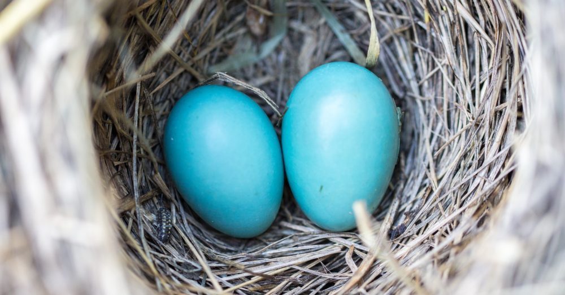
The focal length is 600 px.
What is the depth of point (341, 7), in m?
0.12
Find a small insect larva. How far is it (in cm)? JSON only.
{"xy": [164, 224], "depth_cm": 10.3}
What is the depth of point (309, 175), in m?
0.10
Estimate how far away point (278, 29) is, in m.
0.12
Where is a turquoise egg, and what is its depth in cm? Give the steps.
Position in the image: (339, 143)
Endpoints: (333, 229), (344, 62)
Size in the image = sqrt((344 - 333)**2 + (229 - 62)**2) = 167 px
Actual size ~ 2.8 cm
Depth = focal length * actual size / size in the image = 600 * 2.8 / 167 = 10.1 cm
